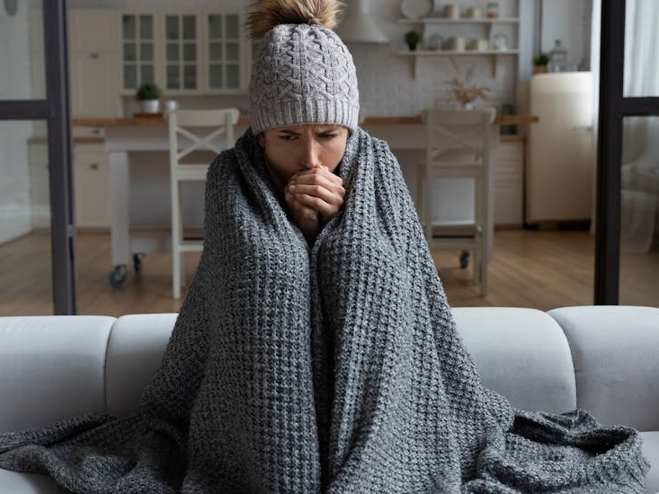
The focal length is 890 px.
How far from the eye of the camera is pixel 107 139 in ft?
15.4

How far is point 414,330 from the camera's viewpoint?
1275 millimetres

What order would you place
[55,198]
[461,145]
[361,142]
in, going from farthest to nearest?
1. [461,145]
2. [55,198]
3. [361,142]

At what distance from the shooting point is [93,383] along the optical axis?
1.50 metres

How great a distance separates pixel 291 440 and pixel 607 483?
0.46 m

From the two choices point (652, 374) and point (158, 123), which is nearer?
point (652, 374)

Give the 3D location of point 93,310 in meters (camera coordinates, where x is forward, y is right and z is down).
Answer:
(3.90, -1.04, 0.28)

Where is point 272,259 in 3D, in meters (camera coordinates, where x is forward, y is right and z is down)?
(1.20, -0.08, 0.02)

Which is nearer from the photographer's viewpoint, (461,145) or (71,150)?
(71,150)

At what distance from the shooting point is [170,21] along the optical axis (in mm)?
7764

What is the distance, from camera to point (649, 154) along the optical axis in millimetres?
2778

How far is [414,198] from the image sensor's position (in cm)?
532

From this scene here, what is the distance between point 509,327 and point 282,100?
58 cm

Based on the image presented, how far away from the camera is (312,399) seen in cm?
116

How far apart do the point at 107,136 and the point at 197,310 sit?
11.5ft

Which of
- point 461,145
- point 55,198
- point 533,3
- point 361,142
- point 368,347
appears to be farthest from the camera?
point 533,3

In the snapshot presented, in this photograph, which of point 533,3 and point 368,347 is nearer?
point 368,347

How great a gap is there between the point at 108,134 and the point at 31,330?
10.7ft

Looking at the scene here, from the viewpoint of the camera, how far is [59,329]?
156 centimetres

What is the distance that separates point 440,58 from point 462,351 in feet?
22.5

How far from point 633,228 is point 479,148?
6.11 feet

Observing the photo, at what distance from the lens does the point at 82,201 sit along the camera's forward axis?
24.2 ft

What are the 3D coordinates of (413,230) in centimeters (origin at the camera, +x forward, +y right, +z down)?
(134, 12, -2)
